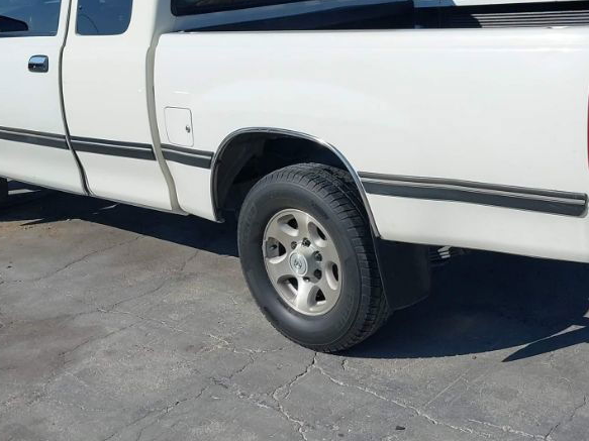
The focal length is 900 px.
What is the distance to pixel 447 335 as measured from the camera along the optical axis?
169 inches

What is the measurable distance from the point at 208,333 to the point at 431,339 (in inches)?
43.7

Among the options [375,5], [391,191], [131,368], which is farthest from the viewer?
[375,5]

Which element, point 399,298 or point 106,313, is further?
point 106,313

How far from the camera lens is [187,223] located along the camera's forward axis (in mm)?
6301

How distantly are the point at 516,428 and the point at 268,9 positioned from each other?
2.63 metres

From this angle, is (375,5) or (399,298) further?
(375,5)

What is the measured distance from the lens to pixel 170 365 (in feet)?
13.9

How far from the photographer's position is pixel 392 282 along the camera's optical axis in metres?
3.81

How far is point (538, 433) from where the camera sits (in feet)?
11.2

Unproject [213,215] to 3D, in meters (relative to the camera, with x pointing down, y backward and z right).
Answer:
(-0.03, -4.49, -0.40)

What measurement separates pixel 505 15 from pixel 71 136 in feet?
8.66

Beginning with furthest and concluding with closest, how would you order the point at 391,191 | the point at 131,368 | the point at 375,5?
1. the point at 375,5
2. the point at 131,368
3. the point at 391,191

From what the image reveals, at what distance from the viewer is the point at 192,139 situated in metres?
4.35

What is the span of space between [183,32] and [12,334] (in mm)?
1773

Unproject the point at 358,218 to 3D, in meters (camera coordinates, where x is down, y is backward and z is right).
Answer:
(-0.01, -3.76, 0.27)

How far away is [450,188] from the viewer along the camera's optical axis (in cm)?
340

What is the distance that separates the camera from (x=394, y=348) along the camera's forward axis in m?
4.21

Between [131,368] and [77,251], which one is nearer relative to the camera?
[131,368]

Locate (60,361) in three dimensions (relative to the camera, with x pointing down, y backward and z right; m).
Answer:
(0.66, -4.39, -1.10)

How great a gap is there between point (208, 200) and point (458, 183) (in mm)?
1496

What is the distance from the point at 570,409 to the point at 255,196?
1644 millimetres

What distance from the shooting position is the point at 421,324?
4.43 metres
